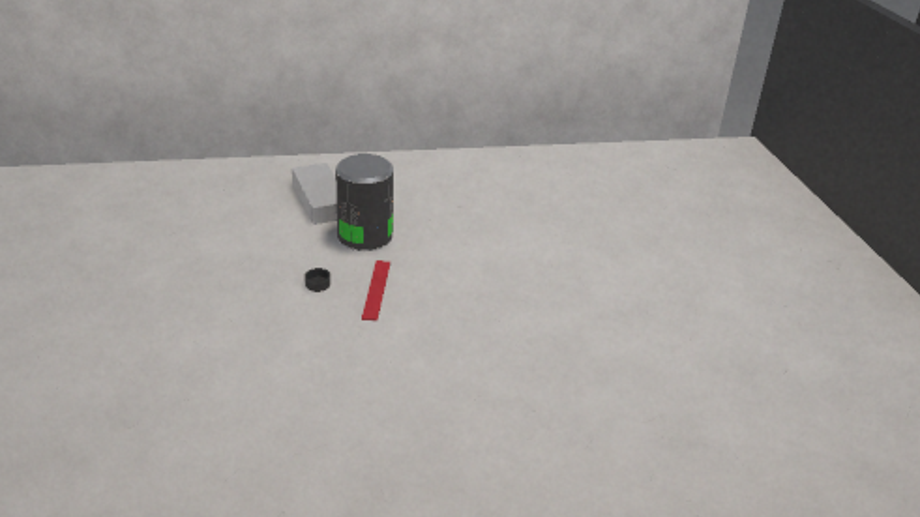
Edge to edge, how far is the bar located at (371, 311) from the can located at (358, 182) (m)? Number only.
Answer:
0.022
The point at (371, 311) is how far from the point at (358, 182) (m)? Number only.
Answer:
0.164
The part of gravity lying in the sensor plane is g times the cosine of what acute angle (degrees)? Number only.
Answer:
35
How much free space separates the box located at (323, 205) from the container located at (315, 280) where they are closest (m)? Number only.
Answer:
0.119
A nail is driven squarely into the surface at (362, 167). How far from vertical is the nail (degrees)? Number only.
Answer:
0
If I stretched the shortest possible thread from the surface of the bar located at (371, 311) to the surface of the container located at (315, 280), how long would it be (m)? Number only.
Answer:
0.048
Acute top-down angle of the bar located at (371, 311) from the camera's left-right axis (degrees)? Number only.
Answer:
86
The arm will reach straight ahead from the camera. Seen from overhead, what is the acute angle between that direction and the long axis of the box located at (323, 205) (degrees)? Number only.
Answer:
26
